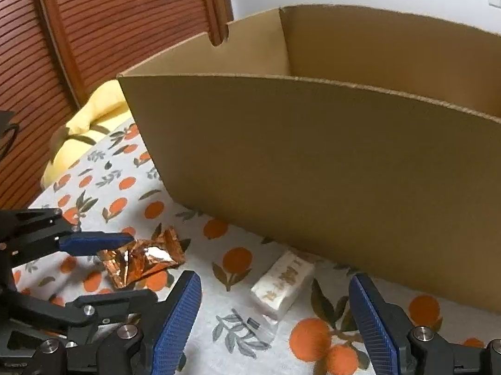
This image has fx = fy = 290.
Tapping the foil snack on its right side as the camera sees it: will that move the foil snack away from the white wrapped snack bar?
yes
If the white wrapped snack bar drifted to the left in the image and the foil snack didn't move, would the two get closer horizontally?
yes
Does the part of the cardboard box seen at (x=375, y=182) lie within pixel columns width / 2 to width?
yes
